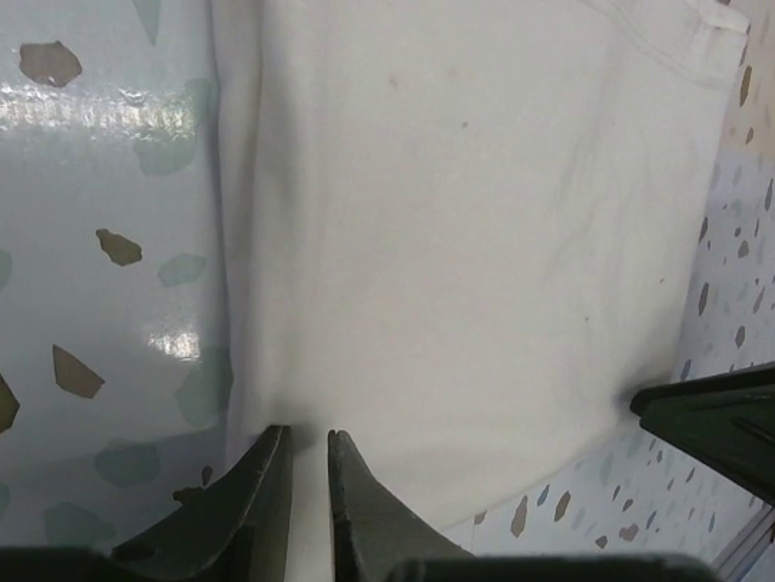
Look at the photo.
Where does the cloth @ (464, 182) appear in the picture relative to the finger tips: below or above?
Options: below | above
above
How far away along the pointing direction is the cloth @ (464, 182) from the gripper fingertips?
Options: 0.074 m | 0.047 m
0.074 m
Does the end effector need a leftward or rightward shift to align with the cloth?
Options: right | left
right
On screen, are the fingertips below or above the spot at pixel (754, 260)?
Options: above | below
below
